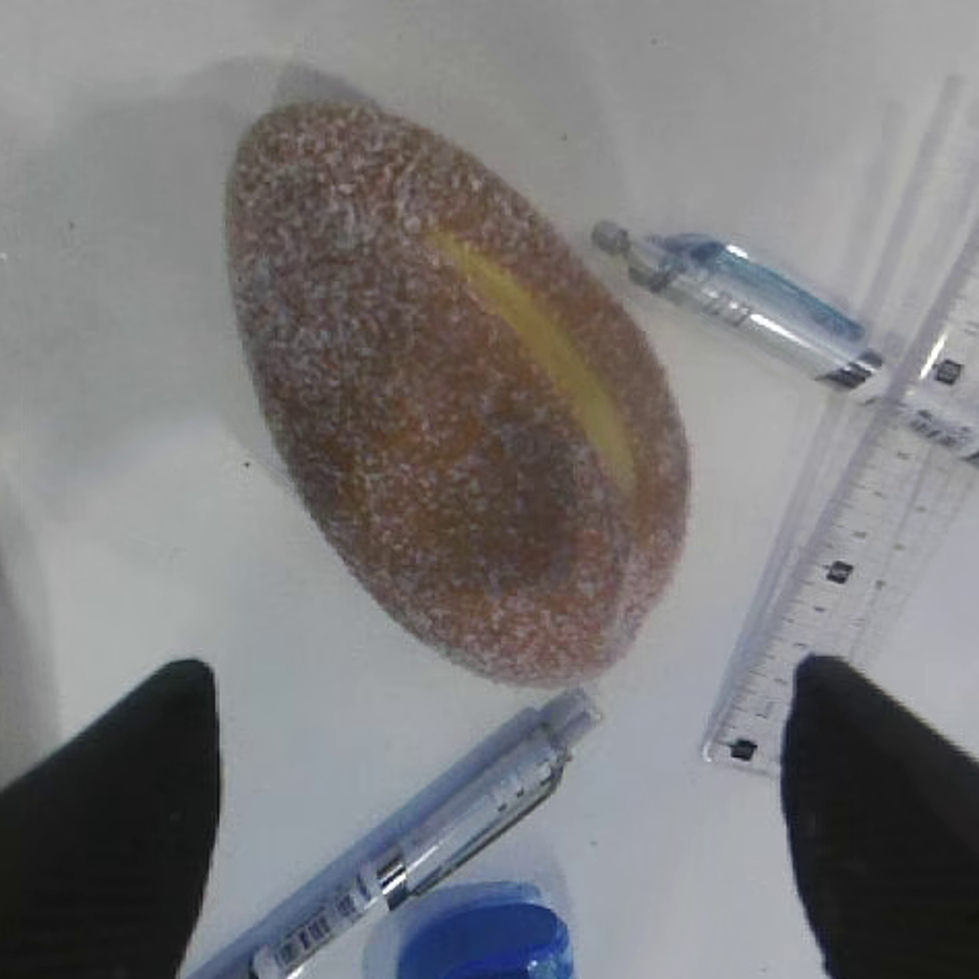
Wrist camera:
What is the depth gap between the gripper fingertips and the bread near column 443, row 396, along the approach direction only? about 36 mm
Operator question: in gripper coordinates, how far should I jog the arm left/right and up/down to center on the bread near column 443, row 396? left by 8 mm, up by 30 mm
